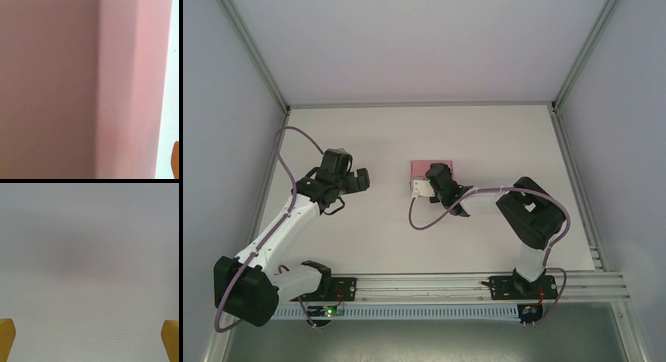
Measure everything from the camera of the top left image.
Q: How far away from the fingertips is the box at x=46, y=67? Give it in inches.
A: 2.2in.
